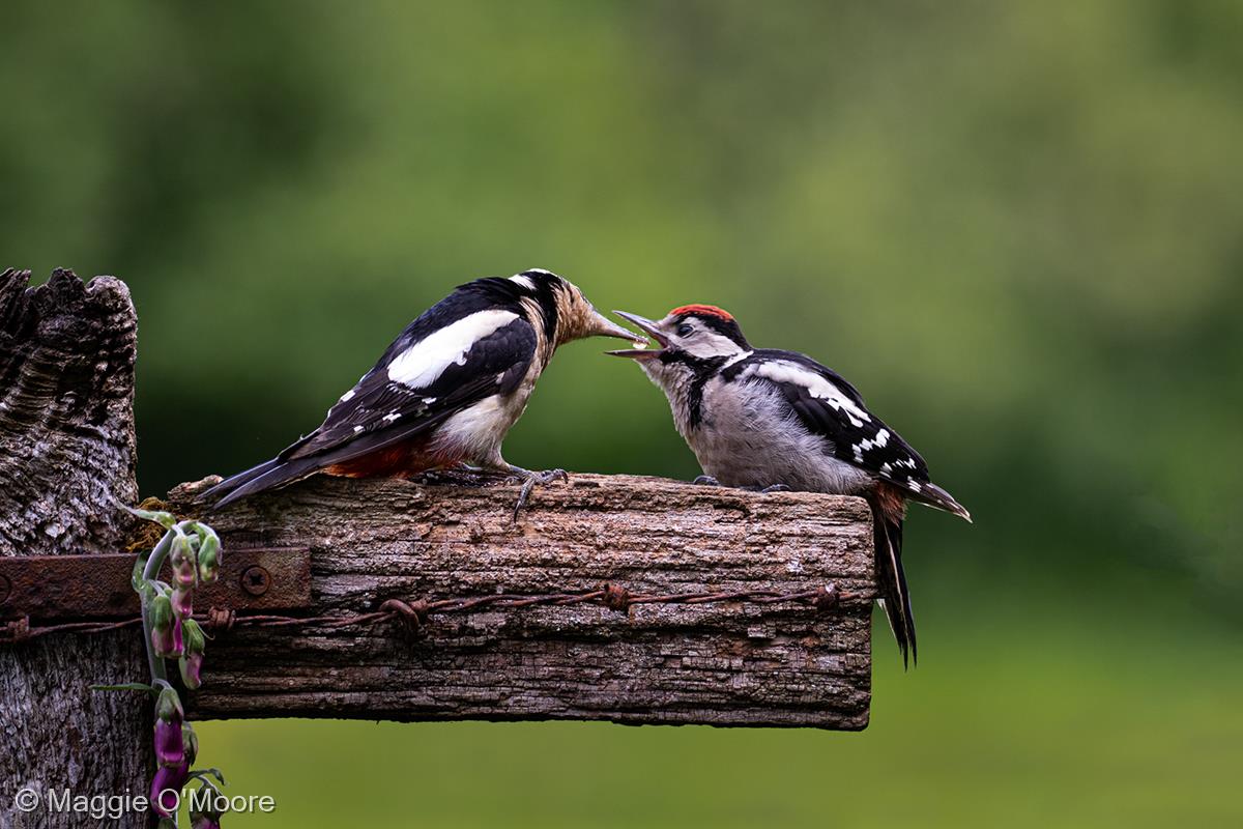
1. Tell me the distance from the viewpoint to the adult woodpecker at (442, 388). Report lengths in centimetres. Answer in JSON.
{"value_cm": 96.0}
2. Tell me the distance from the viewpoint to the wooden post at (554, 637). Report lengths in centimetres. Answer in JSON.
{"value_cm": 89.7}
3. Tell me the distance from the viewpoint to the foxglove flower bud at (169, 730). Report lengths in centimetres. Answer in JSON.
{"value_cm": 82.0}
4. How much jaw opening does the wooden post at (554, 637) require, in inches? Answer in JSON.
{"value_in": 4.2}
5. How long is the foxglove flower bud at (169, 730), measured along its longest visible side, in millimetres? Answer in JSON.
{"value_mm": 33}
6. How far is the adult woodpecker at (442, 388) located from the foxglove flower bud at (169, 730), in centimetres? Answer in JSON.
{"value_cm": 22.8}
